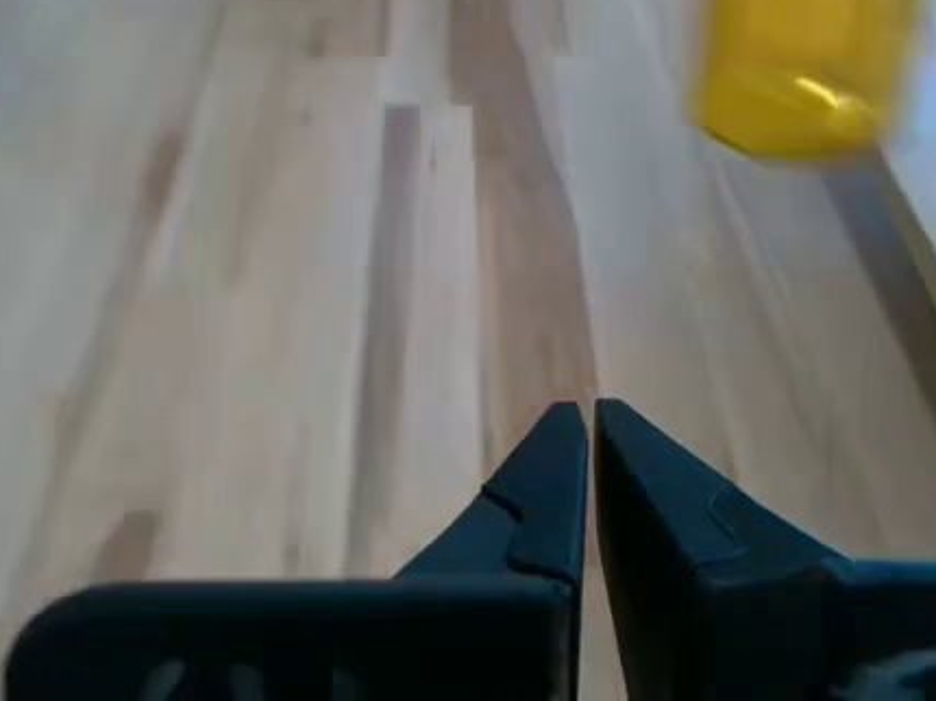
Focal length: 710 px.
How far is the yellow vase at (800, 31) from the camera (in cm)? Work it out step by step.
True size ~ 5.4 cm
Edges: (710, 21), (915, 45)
Apparent size = sqrt((915 - 710)**2 + (45 - 21)**2) = 206 px
Distance from the camera = focal length * true size / apparent size = 710 * 5.4 / 206 = 18.6 cm
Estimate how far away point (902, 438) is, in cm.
25.6
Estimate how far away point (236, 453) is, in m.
0.235
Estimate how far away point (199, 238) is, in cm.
29.0
